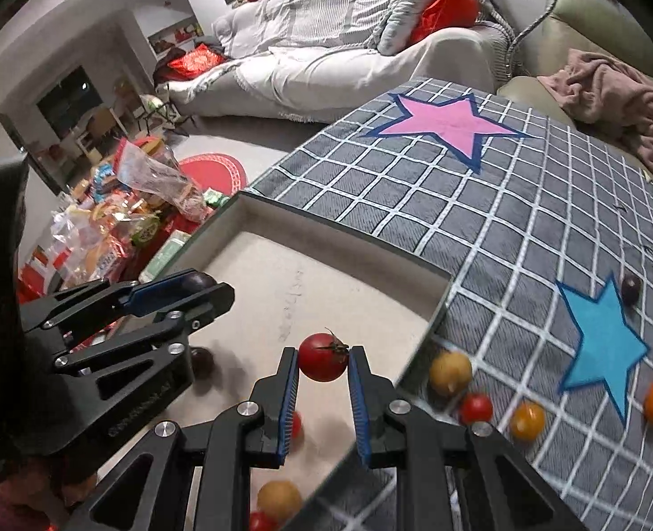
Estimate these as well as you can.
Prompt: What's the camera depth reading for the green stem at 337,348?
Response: 11.2 centimeters, roughly.

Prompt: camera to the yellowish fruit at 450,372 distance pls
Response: Looks like 13.3 centimeters.

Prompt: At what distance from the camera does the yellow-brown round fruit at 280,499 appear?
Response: Estimated at 10.8 centimeters.

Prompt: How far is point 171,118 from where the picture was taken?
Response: Its depth is about 196.5 centimeters.

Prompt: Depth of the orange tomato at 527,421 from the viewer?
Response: It's about 10.7 centimeters away.

